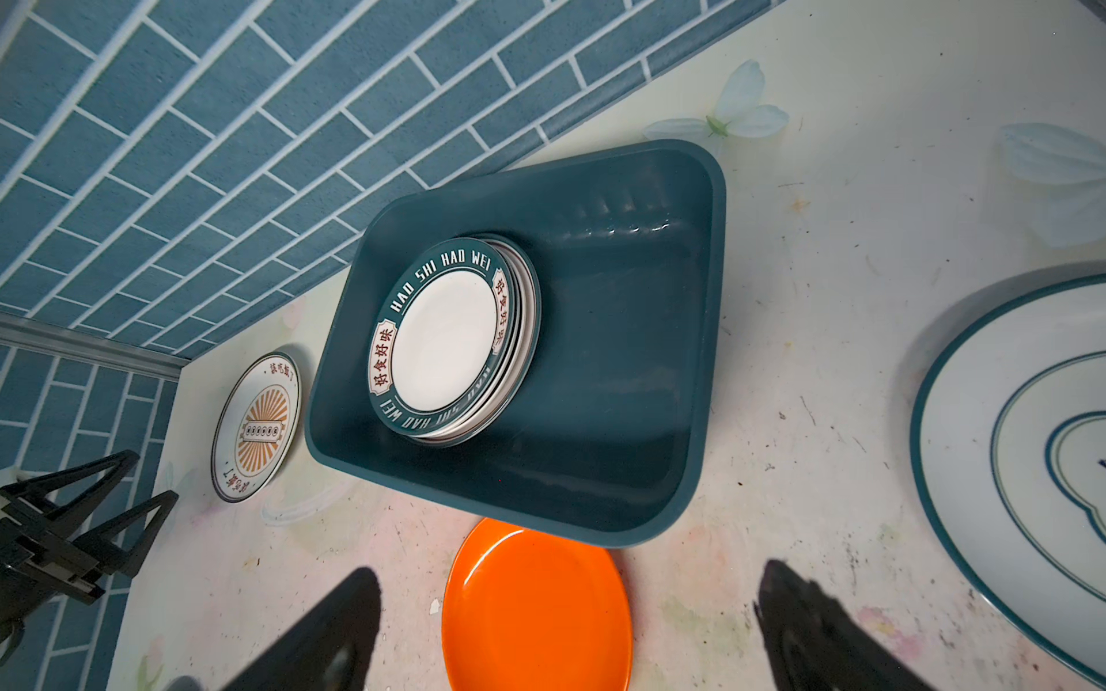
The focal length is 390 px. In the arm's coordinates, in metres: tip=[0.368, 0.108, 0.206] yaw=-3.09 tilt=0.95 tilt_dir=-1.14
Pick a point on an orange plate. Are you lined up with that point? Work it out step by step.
Orange plate: at (539, 604)
Where the gripper would land if it went straight down: (696, 550)
Gap right in the picture ≈ -0.114 m
Gap up in the picture ≈ -0.035 m
Picture right, in the arm's axes = (cos(yaw), sin(yaw)) = (cos(-3.09), sin(-3.09)) = (-0.999, -0.052)
Picture up, in the arm's axes = (-sin(yaw), cos(yaw)) = (0.052, -0.999)
Move = gap right * picture right + gap up * picture up = -0.114 * (-0.999, -0.052) + (-0.035) * (0.052, -0.999) = (0.112, 0.041) m
Target = tip + move = (0.368, 0.108) + (0.112, 0.041) = (0.480, 0.149) m
Distance to move = sqrt(0.112^2 + 0.041^2) = 0.119 m
Lined up (within 0.02 m)? 0.119 >= 0.02, so no
